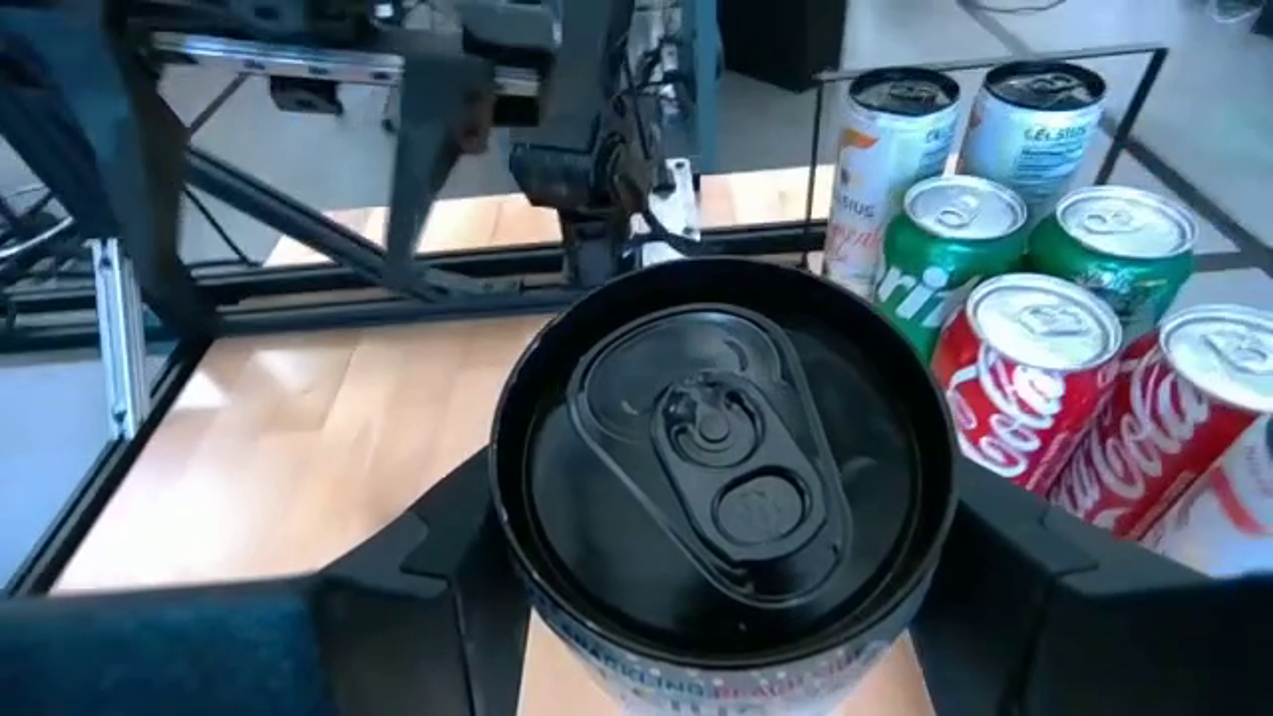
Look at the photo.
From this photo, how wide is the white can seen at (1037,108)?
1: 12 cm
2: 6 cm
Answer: 2
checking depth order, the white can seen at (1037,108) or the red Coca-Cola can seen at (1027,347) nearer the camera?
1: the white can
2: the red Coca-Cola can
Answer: 2
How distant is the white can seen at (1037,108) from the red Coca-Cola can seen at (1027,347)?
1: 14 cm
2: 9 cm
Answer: 1
